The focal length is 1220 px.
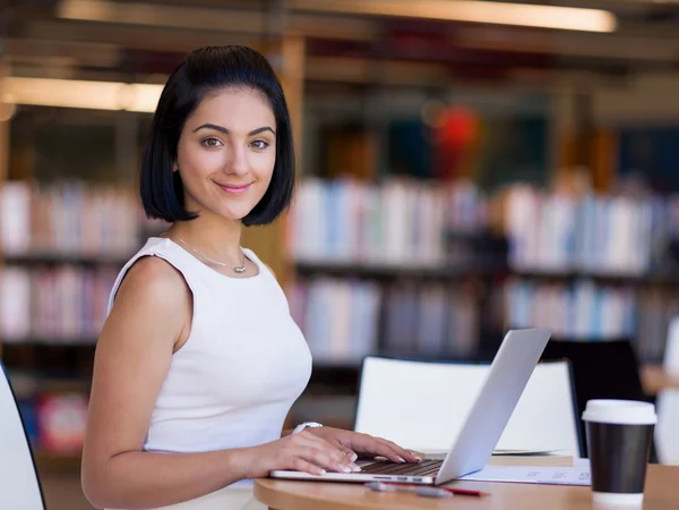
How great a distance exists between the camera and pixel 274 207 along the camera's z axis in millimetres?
2307

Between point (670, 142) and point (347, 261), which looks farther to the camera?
point (670, 142)

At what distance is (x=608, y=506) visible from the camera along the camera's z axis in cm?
163

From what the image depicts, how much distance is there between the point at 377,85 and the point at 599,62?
1.89 m

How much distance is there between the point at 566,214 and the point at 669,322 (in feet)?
2.67

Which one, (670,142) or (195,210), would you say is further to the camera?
(670,142)

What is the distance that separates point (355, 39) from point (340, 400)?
3.12 metres

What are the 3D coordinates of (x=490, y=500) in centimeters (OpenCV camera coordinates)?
(20, 33, 165)

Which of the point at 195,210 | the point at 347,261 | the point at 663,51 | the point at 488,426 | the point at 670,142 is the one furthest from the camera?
the point at 670,142

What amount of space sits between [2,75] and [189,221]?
4833 millimetres

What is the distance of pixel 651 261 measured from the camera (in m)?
6.26

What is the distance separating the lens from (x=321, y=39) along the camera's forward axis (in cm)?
861

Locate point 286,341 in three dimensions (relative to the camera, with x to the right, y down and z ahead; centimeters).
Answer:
(-9, 15, 212)

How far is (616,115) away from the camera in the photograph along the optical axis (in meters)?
12.6

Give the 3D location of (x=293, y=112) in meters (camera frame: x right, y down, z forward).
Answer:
(-0.21, -0.65, 5.60)

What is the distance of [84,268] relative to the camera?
275 inches

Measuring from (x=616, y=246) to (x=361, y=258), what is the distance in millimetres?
1314

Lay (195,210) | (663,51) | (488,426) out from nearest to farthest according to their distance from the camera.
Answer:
(488,426) → (195,210) → (663,51)

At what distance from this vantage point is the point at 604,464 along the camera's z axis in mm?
1620

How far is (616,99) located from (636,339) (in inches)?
266

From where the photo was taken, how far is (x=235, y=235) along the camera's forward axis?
2199mm

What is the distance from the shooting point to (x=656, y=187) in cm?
1249

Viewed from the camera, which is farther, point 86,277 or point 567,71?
point 567,71
